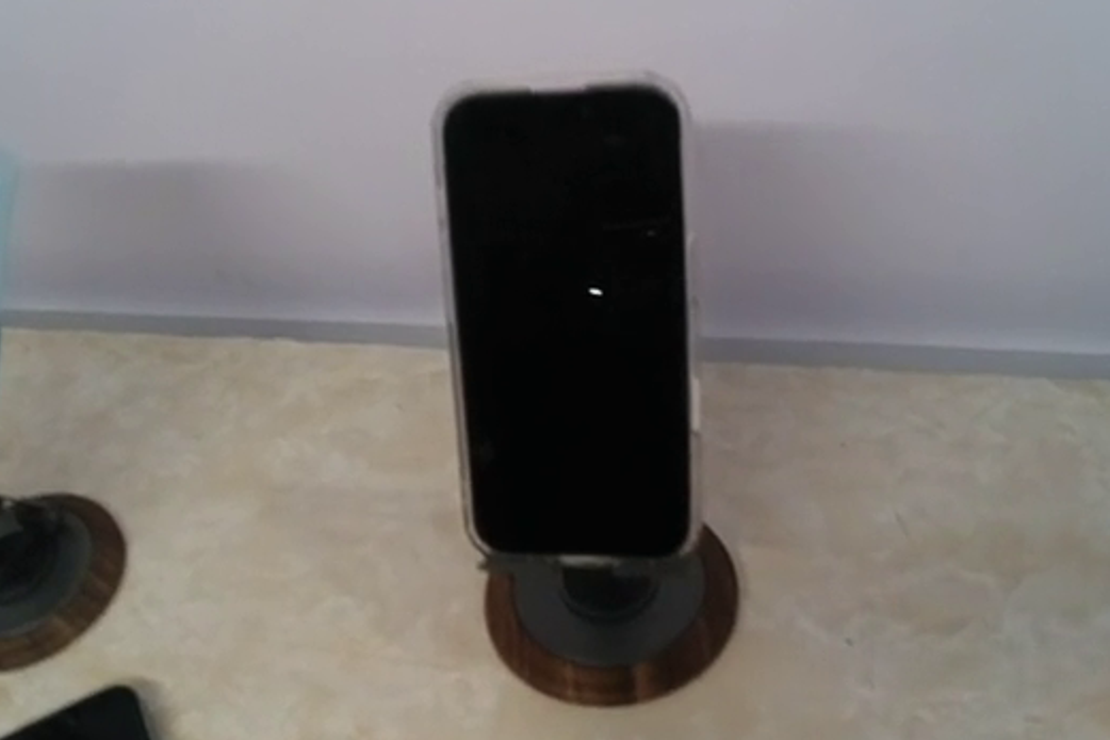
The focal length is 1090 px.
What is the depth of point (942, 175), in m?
0.43
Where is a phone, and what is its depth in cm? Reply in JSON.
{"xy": [561, 178], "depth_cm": 30.9}
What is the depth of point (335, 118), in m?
0.48
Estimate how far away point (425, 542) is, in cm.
43.2
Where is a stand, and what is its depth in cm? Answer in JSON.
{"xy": [15, 598], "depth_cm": 42.0}
